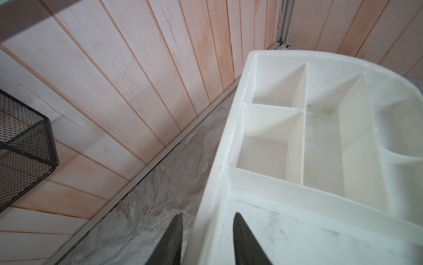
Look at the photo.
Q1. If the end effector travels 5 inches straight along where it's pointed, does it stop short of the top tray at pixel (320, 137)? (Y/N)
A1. N

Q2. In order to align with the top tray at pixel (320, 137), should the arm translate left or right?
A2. right

